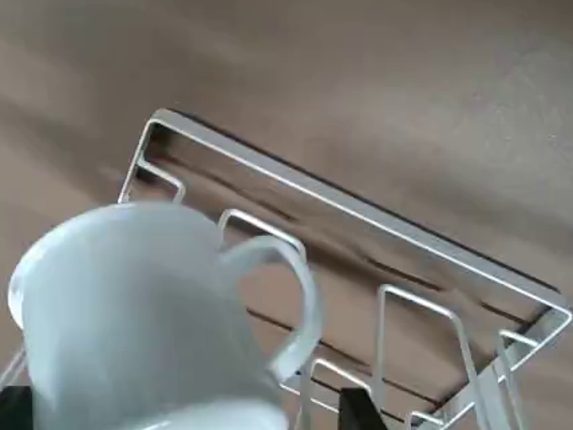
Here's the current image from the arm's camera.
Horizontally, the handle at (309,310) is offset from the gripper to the right.
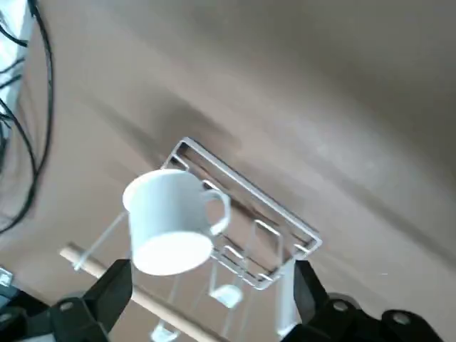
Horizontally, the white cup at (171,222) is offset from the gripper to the left.
